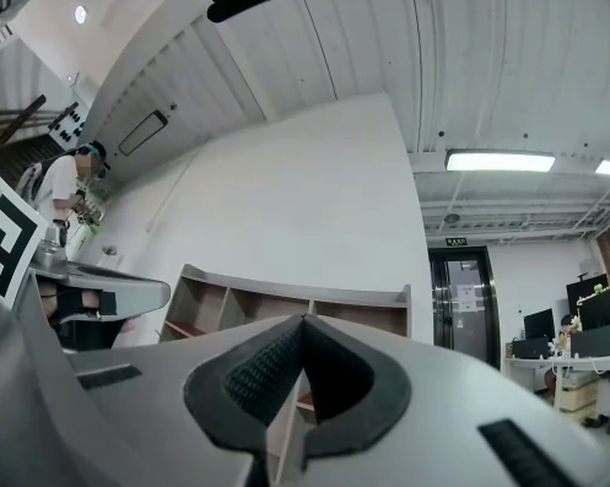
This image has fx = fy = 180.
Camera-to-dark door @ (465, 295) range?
250.5 centimetres.
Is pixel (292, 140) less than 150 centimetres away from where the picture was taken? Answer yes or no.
Yes.
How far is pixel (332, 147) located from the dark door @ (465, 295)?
327.7 centimetres.
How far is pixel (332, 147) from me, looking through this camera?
100.2 centimetres.
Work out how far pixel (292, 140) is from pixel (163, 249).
119.6 centimetres.
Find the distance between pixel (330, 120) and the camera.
116.0 centimetres.
